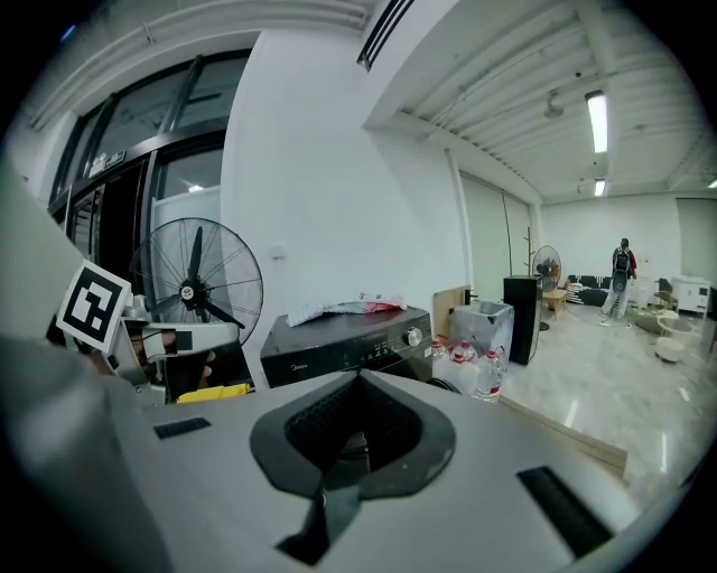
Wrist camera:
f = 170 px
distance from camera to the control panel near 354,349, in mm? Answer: 487 millimeters
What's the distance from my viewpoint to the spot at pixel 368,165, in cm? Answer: 124.0 centimeters
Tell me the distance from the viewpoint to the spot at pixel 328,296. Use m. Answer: 1.196 meters
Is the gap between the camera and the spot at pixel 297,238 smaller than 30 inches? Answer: No
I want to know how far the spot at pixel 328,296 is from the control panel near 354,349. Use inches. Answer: 29.5 inches
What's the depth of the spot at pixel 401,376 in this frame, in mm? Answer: 558 millimeters
